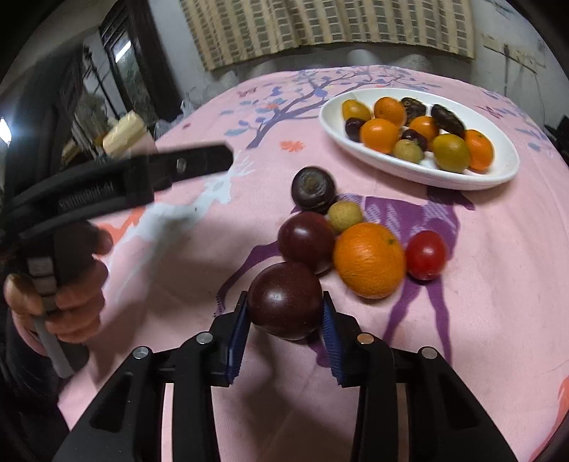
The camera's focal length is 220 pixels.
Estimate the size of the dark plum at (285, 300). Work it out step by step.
Actual span ≈ 4.1 cm
Edges: (284, 262), (286, 339)
Span in the image = sqrt((286 - 284)^2 + (339 - 262)^2) = 77 px
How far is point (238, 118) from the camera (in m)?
0.371
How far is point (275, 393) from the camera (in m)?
0.101
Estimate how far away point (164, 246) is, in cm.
19.9
